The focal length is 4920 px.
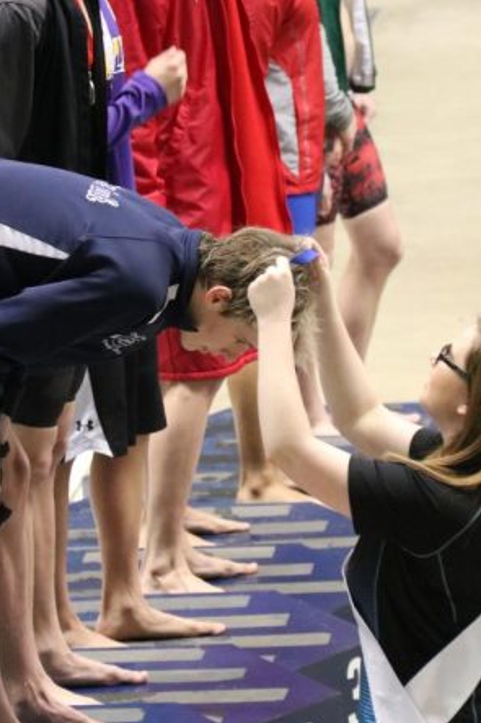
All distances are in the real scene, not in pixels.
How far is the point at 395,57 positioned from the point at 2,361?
13.9 meters

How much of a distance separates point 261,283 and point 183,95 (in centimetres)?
258

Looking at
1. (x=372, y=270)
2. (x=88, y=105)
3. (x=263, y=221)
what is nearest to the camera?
(x=88, y=105)

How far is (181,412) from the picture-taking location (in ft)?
30.1

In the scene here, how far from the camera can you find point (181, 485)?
9095 mm

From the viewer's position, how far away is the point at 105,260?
21.9 ft

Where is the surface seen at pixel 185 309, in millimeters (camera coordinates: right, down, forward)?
(-78, -73, 6914)

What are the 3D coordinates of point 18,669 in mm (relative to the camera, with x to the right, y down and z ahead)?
(-332, 461, 7377)

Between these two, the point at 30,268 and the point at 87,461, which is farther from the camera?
the point at 87,461

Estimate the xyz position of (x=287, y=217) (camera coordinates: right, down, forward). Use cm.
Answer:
(10, -29, 999)

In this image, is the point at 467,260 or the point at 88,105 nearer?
the point at 88,105

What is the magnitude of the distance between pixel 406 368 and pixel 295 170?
111 inches

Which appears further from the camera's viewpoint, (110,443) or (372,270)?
(372,270)

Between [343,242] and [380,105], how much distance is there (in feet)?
10.5

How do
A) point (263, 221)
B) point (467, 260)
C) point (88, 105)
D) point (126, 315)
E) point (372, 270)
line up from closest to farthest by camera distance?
point (126, 315) < point (88, 105) < point (263, 221) < point (372, 270) < point (467, 260)

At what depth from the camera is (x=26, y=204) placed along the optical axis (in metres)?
6.78

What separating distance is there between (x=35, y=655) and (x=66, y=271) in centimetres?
91

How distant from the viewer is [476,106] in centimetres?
1898

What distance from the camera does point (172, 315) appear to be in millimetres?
6938

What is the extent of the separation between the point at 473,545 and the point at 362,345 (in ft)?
18.3

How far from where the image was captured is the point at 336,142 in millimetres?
11132

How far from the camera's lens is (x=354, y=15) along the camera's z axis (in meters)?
11.4

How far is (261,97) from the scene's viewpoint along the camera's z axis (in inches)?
384
